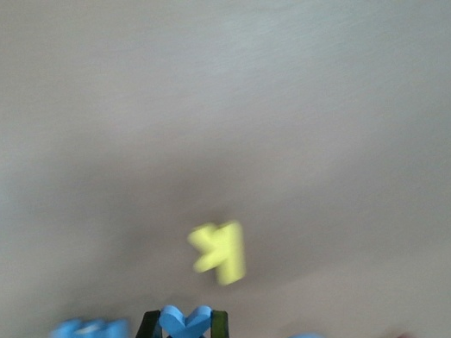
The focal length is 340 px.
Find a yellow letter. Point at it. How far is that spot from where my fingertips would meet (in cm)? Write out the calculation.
Where the fingertips would meet: at (185, 329), depth ≈ 16.4 cm
Yellow letter: at (219, 250), depth ≈ 18.2 cm
Ahead = object depth - fingertip depth = 18.2 - 16.4 = 1.8 cm
Right of the fingertips ≈ 1.8 cm
Down from the fingertips ≈ -3.7 cm
Distance = √(ahead² + right² + down²) = √(1.8² + 1.8² + (-3.7)²) = 4.5 cm
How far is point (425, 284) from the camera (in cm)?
20.1
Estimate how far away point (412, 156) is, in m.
0.18
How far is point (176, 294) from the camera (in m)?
0.20
